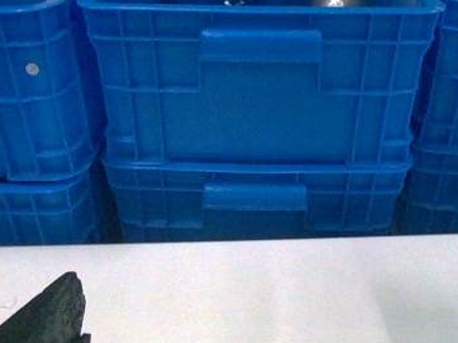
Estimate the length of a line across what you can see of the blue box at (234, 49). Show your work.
Physical size ~ 29.2 cm
Edge pixels: (96, 49), (424, 51)
Apparent size = sqrt((424 - 96)**2 + (51 - 49)**2) = 328 px
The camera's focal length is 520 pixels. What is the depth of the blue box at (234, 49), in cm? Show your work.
Depth = focal length * physical size / apparent size = 520 * 29.2 / 328 = 46.3 cm
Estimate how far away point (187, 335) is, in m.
0.41
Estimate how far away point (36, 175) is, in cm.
47.9
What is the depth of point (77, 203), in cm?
50.6
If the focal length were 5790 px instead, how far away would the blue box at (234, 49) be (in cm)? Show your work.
Depth = focal length * physical size / apparent size = 5790 * 29.2 / 328 = 515.5 cm
